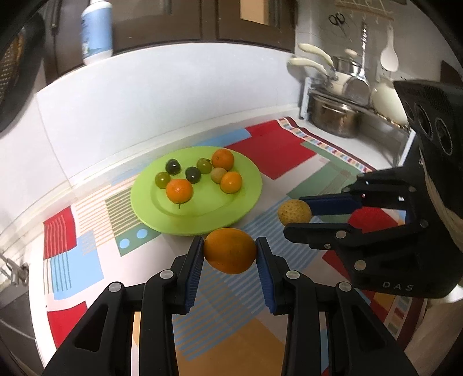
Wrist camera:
In the image, to move the yellowish fruit located at (295, 210) to the steel pot located at (332, 116), is the direction down or up?
Up

The orange located at (230, 251) stays put; to reach it, must the green plate located at (211, 209) move farther from the camera or closer to it?
Closer

Express, in the camera's frame, the shift needed to bring the yellowish fruit located at (295, 210) to the location of the orange located at (230, 251): left/right, up/down, forward/back.
51 mm left, 22 mm down, 29 mm back

To bring the steel pot located at (332, 116) to the green plate located at (211, 209), is the motion to the right or to the left in the image?
Left

